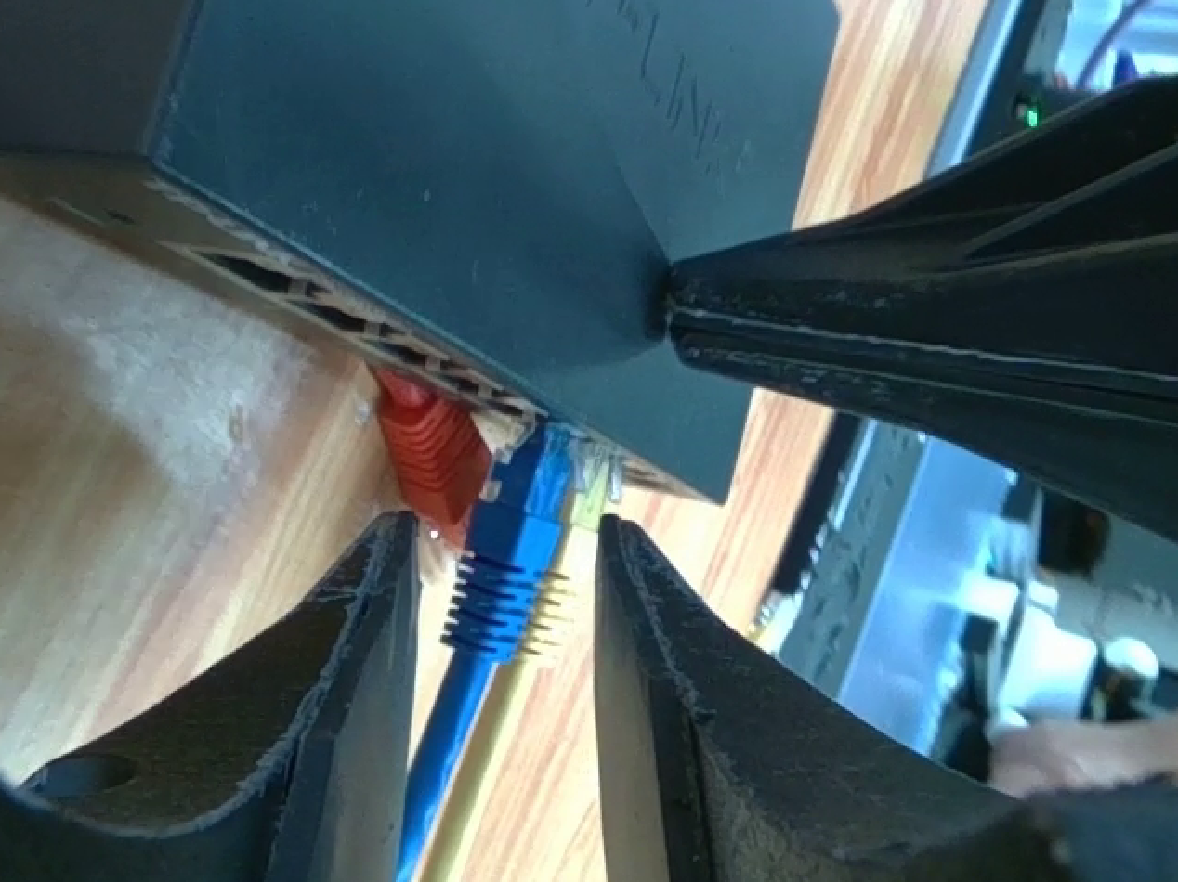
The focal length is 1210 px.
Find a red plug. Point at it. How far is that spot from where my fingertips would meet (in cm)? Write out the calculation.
Where the fingertips would meet: at (506, 552), depth: about 14.9 cm
Red plug: at (433, 439), depth: about 17.7 cm
Forward = object depth - fingertip depth = 17.7 - 14.9 = 2.8 cm
Right of the fingertips: about -1.1 cm
Down from the fingertips: about -1.3 cm
Straight-line distance = sqrt(forward^2 + right^2 + down^2) = sqrt(2.8^2 + (-1.1)^2 + (-1.3)^2) = 3.3 cm
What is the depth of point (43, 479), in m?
0.127
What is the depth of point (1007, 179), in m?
0.171
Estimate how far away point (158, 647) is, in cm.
14.9
